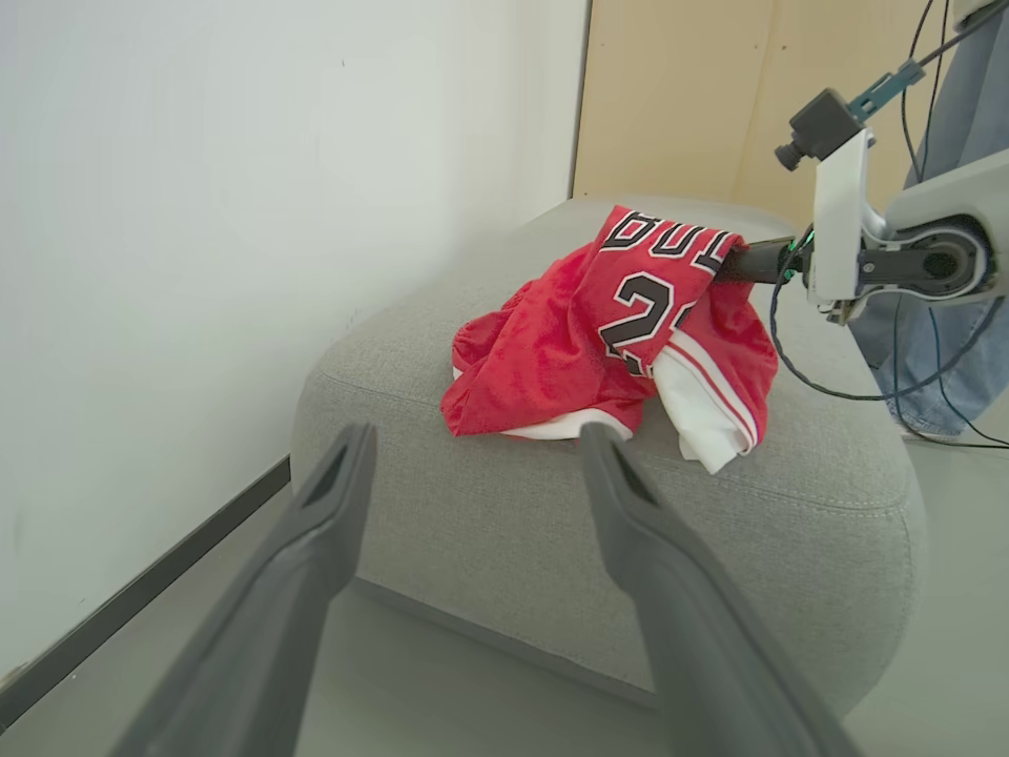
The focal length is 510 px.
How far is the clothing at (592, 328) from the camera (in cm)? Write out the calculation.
Physical size ≈ 21.8 cm
Edge pixels: (489, 314), (774, 354)
Size in pixels = √((774 − 489)² + (354 − 314)²) = 288 px
Depth = focal length × physical size ÷ size in pixels = 510 × 21.8 ÷ 288 = 38.6 cm
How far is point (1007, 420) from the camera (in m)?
1.095
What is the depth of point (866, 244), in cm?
28.5
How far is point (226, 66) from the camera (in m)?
0.594
